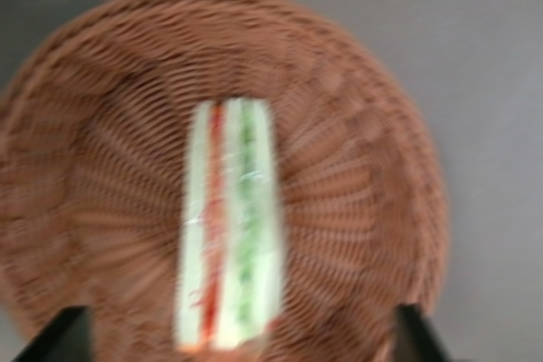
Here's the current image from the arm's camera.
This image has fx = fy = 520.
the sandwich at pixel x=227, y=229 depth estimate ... 10.7 in
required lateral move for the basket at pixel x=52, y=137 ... Left
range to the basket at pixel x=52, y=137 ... 13.3 in
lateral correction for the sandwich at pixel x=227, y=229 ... Left
